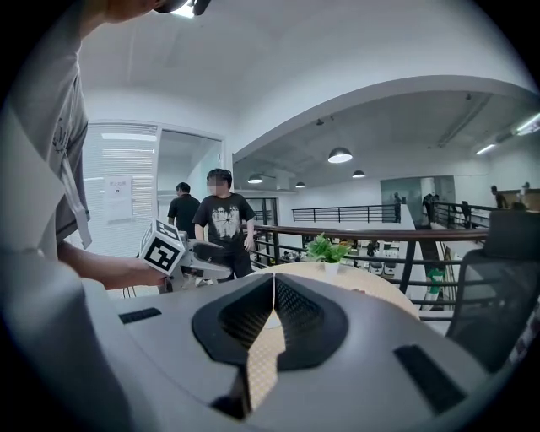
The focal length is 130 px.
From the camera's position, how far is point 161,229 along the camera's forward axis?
0.193 m

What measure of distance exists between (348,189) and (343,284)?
6.464 meters

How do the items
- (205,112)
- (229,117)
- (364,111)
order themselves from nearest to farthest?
(205,112)
(229,117)
(364,111)

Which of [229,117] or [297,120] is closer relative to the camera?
[297,120]

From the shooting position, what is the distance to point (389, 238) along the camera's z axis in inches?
29.88

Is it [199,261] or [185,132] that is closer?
[199,261]

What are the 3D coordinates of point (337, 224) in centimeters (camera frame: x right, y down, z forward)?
(354.0, 63.3, 656.1)

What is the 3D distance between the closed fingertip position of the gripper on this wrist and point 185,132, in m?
2.099

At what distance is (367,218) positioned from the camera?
5.476 meters

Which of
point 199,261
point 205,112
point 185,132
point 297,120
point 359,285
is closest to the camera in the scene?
point 199,261

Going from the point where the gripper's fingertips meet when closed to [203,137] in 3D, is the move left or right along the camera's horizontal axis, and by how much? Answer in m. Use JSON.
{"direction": "left", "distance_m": 1.024}

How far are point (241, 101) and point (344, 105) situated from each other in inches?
74.95

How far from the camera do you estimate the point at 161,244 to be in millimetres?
175

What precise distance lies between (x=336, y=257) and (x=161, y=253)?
83.8 cm

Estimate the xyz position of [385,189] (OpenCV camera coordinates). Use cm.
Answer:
(515.6, -111.0, 472.3)

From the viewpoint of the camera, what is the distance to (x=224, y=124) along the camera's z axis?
5.865 feet

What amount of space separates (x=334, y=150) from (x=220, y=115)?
2240mm

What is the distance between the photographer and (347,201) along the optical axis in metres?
5.986

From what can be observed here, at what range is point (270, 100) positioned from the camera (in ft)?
4.503

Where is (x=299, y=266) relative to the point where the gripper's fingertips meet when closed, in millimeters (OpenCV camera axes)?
(216, 368, 851)

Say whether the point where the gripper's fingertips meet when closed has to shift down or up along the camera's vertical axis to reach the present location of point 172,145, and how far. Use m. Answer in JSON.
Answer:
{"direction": "up", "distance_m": 1.012}

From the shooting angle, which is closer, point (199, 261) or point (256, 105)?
point (199, 261)

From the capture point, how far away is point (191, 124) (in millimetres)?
1412

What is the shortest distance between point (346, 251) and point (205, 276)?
803 millimetres

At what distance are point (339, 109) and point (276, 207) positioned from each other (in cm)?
631.3

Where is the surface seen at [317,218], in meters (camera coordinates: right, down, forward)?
(2.600, 0.279, 7.277)

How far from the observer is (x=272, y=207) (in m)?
7.176
